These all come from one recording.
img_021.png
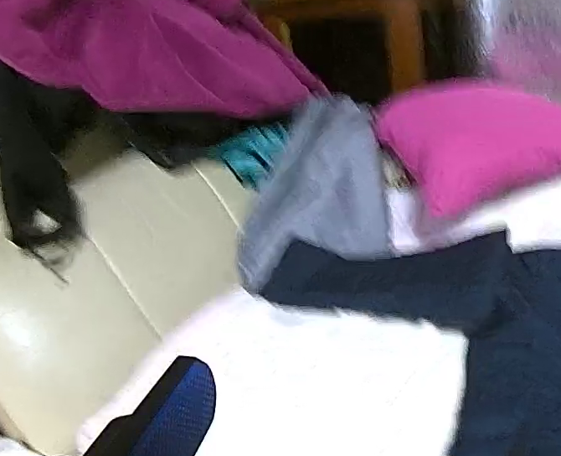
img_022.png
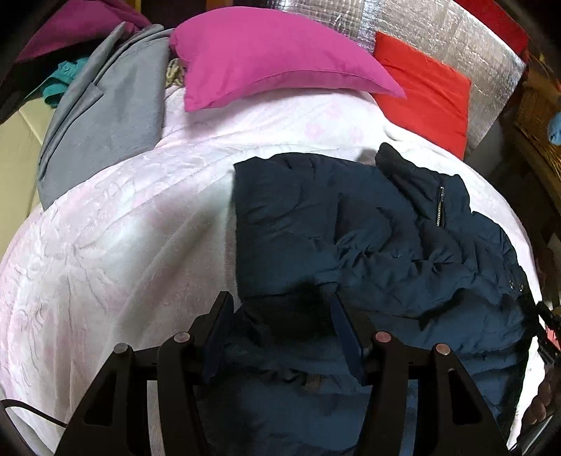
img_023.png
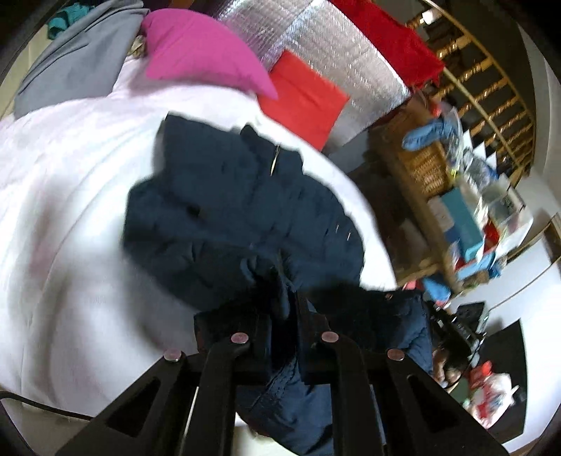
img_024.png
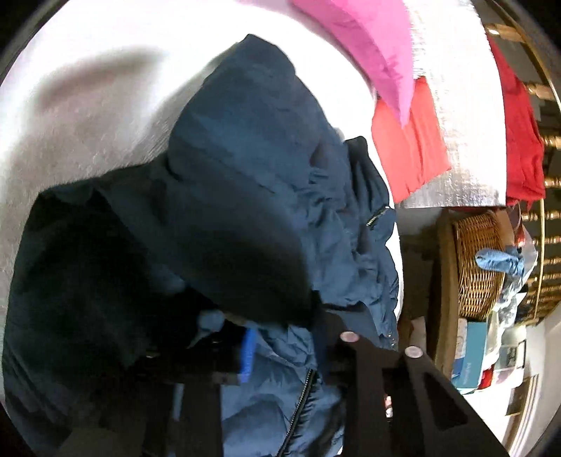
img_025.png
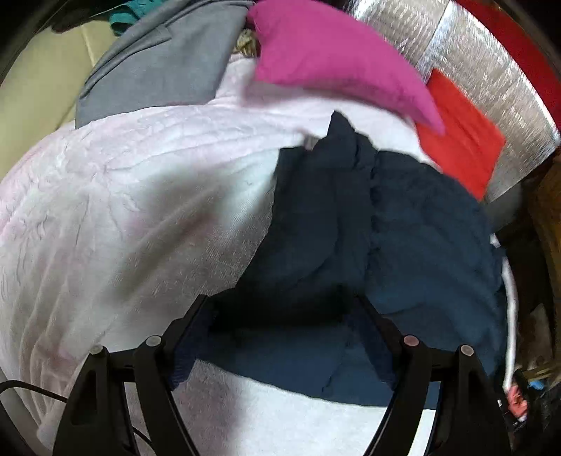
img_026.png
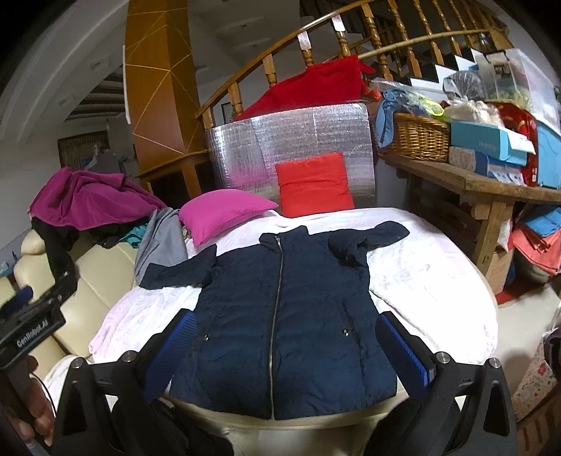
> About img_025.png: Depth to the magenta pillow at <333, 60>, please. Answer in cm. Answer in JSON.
{"result_cm": 22.8}
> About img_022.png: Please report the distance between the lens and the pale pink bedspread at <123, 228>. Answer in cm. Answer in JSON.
{"result_cm": 19.0}
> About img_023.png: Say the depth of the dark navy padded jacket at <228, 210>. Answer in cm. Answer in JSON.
{"result_cm": 30.4}
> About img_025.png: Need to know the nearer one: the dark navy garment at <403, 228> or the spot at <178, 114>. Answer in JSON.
{"result": "dark navy garment at <403, 228>"}
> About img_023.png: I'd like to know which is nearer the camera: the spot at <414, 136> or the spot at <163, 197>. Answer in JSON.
{"result": "spot at <163, 197>"}
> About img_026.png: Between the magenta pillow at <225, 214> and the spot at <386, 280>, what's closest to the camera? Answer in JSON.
{"result": "spot at <386, 280>"}
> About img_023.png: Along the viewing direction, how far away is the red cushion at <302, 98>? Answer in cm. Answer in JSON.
{"result_cm": 79.6}
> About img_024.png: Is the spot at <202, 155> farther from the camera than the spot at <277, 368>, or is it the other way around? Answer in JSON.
{"result": "spot at <277, 368>"}
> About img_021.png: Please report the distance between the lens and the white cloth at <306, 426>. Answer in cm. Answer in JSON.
{"result_cm": 52.6}
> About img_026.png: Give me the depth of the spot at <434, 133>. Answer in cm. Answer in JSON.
{"result_cm": 66.3}
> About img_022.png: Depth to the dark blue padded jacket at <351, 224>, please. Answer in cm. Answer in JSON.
{"result_cm": 17.4}
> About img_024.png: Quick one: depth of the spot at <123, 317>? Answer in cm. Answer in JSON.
{"result_cm": 7.9}
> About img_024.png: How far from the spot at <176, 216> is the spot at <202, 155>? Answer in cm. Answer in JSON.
{"result_cm": 3.3}
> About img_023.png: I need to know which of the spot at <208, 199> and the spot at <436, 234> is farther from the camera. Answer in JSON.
{"result": "spot at <436, 234>"}
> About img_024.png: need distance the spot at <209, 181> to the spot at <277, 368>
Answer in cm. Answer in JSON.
{"result_cm": 15.9}
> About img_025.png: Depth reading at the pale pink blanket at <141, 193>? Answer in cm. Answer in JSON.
{"result_cm": 18.1}
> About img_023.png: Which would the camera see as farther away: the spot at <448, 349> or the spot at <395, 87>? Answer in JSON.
{"result": "spot at <395, 87>"}
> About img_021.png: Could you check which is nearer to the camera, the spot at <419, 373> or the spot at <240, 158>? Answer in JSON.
{"result": "spot at <419, 373>"}
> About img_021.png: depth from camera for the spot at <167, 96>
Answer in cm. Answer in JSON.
{"result_cm": 76.2}
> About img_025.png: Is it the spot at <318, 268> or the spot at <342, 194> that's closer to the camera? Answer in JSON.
{"result": "spot at <318, 268>"}
